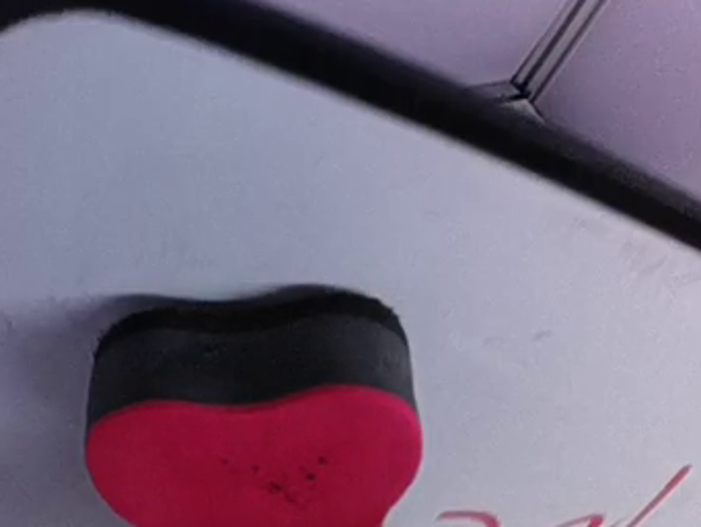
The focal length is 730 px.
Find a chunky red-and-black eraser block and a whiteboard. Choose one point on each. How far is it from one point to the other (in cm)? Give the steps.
Chunky red-and-black eraser block: pixel (255, 439), depth ≈ 7.2 cm
Whiteboard: pixel (654, 525), depth ≈ 11.0 cm
Offset in the image plane ≈ 7.8 cm
Depth offset = 11.0 − 7.2 = 3.8 cm
Total distance = √(offset in the image plane² + depth offset²) = √(7.8² + 3.8²) = 8.7 cm
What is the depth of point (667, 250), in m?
0.080
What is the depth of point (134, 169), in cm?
7.4
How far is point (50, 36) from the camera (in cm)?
6.6
